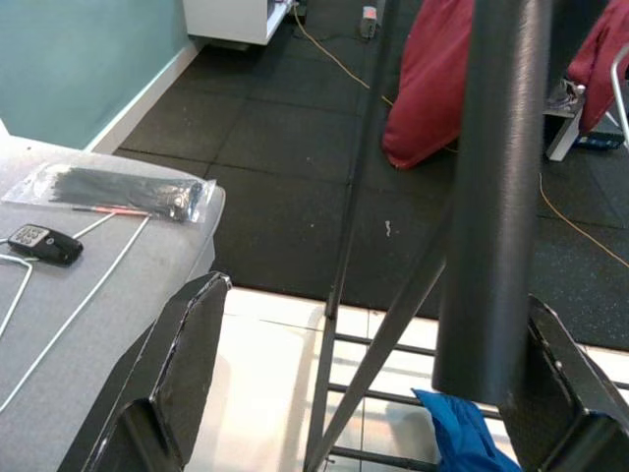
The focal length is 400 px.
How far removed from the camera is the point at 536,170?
0.259 feet

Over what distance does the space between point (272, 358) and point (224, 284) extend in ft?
2.56

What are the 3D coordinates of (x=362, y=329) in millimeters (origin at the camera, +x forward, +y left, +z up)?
(907, -98, -222)

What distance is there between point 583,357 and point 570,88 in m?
1.42

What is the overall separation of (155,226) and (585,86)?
1.22m

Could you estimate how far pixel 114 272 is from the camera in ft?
1.84

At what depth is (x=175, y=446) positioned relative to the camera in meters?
0.08

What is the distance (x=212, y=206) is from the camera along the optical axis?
2.260 feet

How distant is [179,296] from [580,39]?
122 millimetres

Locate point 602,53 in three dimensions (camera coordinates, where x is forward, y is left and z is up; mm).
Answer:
(1083, -772, 485)

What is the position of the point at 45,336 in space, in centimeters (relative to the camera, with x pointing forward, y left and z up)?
(48.2, 33.4, -12.8)

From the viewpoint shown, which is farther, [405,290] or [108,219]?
[108,219]

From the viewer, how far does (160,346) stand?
0.251 ft

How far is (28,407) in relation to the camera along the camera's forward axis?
0.43 m

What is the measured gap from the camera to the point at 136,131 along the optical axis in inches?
50.48

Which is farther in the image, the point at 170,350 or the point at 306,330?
the point at 306,330

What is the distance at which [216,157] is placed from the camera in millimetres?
1244

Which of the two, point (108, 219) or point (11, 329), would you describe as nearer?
point (11, 329)

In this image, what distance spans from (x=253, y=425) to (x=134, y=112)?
1.03 m

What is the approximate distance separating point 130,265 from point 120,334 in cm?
10.6

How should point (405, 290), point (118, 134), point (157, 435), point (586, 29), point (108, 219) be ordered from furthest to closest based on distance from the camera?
point (118, 134) > point (108, 219) > point (405, 290) > point (586, 29) > point (157, 435)

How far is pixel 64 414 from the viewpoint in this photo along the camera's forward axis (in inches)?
17.36

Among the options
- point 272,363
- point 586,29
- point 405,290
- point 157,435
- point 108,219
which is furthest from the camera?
point 272,363
